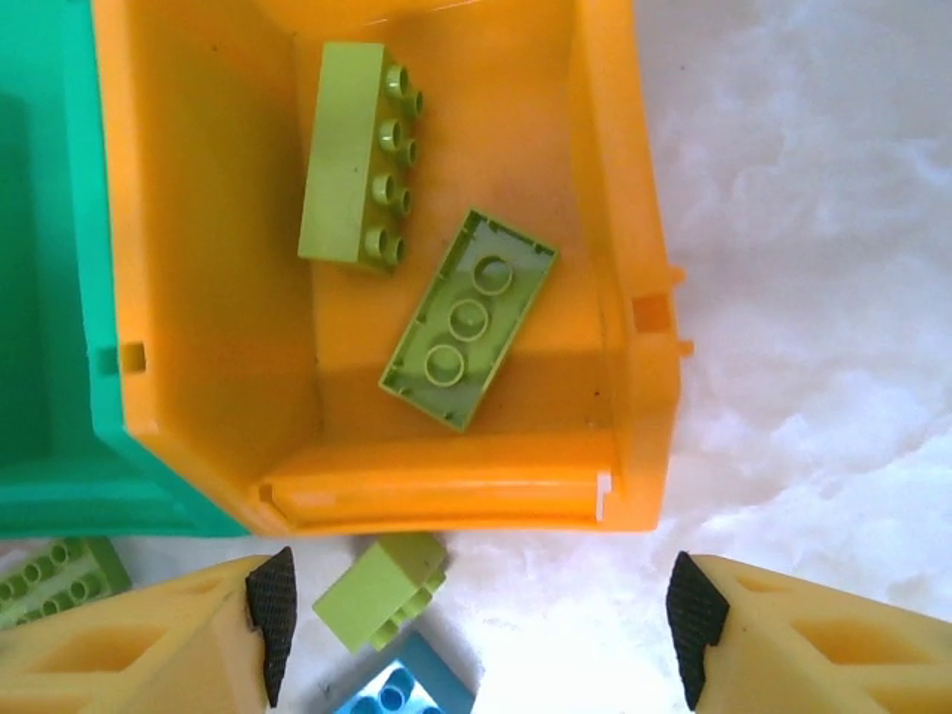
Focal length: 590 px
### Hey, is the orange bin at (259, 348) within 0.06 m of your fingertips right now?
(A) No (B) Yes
A

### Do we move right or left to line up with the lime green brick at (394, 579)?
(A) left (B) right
A

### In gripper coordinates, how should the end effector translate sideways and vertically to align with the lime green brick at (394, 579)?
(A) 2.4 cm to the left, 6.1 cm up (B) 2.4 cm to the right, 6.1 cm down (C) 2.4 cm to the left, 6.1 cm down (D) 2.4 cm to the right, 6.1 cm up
C

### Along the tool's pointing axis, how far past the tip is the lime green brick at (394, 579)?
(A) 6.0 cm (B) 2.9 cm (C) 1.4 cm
A

